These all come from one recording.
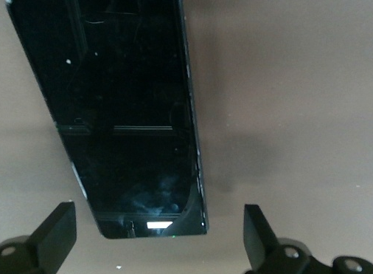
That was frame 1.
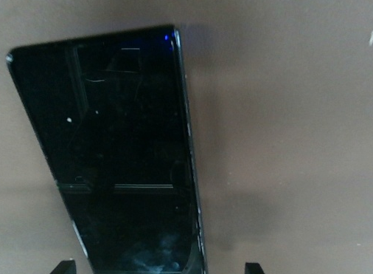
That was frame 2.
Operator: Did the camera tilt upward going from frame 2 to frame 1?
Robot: No.
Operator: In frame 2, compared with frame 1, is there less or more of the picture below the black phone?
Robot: Less.
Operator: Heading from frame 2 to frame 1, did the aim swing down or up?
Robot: Down.
